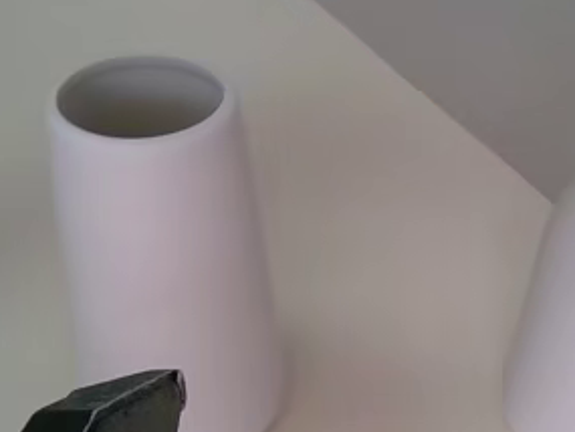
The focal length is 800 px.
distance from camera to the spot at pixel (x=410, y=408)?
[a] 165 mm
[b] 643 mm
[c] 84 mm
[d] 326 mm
d
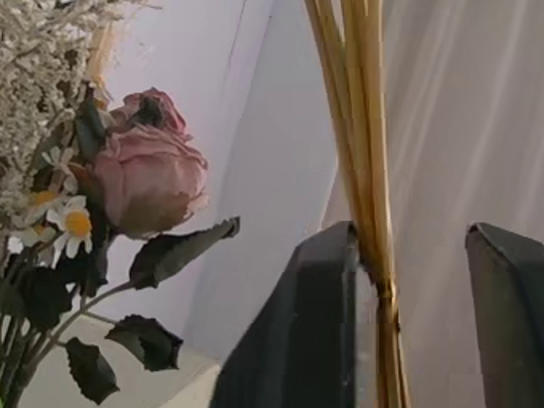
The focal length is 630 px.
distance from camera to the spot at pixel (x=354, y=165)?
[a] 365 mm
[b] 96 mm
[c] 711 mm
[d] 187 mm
b
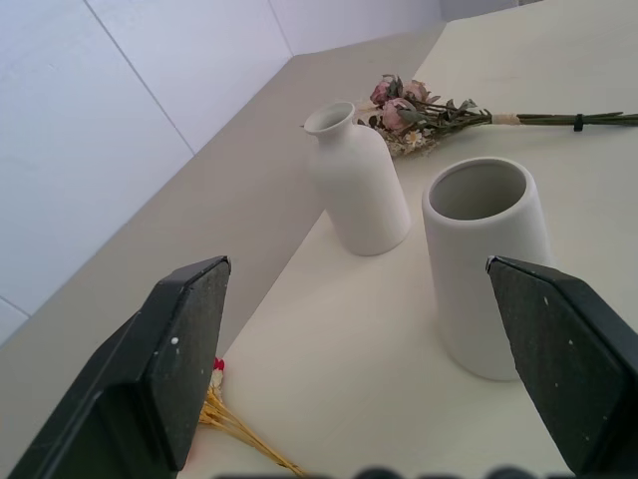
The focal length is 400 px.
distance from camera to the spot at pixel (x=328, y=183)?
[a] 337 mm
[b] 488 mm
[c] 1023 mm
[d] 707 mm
a
